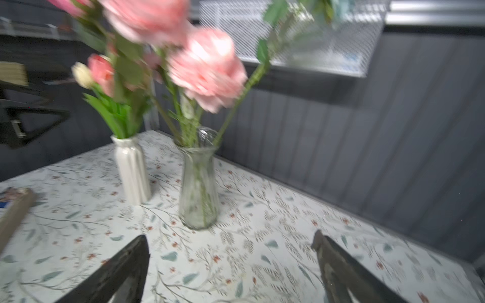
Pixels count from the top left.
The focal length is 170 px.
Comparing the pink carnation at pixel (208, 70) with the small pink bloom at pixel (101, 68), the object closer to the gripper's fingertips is the pink carnation.
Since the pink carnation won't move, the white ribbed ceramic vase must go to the right in the image to meet it.
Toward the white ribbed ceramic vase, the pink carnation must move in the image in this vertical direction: down.
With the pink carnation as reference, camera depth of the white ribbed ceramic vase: farther.
